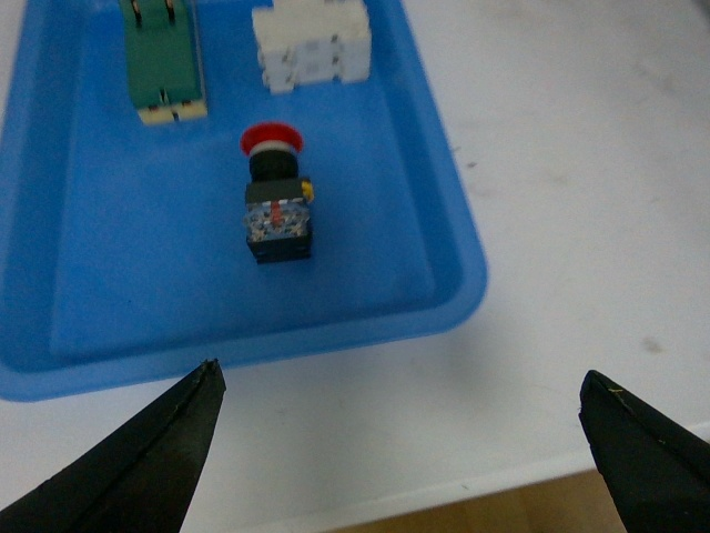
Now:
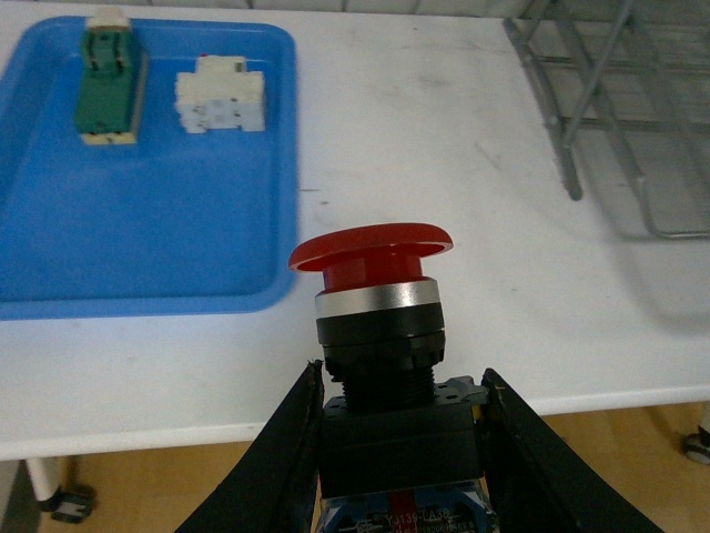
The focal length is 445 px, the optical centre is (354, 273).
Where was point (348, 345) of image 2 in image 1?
moved
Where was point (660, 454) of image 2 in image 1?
hidden
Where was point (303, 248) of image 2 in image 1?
moved
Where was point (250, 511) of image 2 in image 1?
on the gripper
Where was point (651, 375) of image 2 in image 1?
out of view
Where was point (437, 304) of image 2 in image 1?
moved
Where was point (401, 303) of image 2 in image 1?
moved
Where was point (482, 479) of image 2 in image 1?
on the gripper
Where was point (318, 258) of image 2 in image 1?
moved
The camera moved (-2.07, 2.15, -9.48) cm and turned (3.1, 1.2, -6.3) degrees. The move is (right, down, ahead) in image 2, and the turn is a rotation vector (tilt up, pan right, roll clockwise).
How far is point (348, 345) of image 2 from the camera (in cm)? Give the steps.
Same point in image 1: it moved, so can't triangulate
Depth by eye: about 8.8 cm
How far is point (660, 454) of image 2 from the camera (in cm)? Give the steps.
Same point in image 1: hidden, so can't triangulate
Depth by eye: about 104.0 cm
